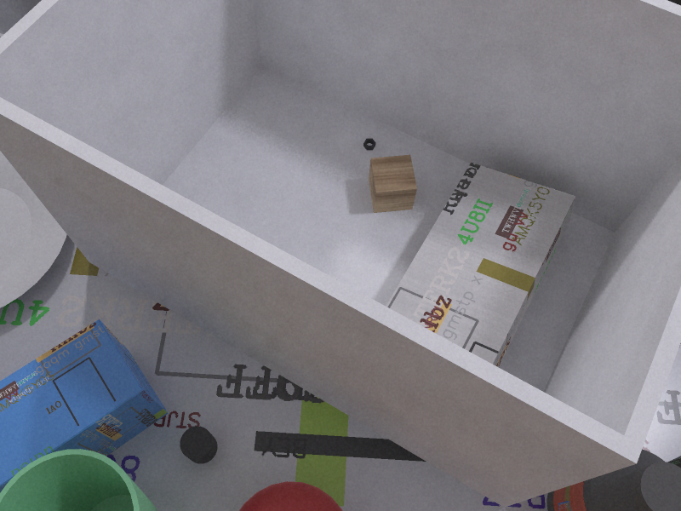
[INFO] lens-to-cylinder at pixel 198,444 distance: 45 cm
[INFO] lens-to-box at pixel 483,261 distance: 49 cm
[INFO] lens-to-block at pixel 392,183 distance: 53 cm
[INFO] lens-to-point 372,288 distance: 53 cm
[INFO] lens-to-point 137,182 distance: 31 cm
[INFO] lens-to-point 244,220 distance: 55 cm
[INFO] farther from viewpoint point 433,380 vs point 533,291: Point 533,291
